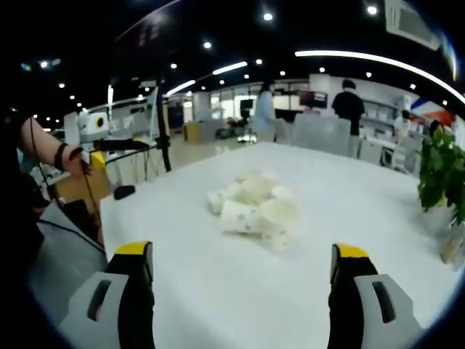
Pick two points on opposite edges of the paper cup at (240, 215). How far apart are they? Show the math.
True span ≈ 5.8 cm
Opposite edges: (240, 232), (241, 203)
Span in the image = √((241 - 240)² + (232 - 203)²) = 29 px
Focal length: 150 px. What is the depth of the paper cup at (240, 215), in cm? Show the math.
Depth = focal length × true span / span in the image = 150 × 5.8 / 29 = 30.0 cm
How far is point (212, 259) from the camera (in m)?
0.253
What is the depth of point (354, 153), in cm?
205.4
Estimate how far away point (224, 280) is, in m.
0.210
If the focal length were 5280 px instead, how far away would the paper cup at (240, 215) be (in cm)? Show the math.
Depth = focal length × true span / span in the image = 5280 × 5.8 / 29 = 1056.0 cm
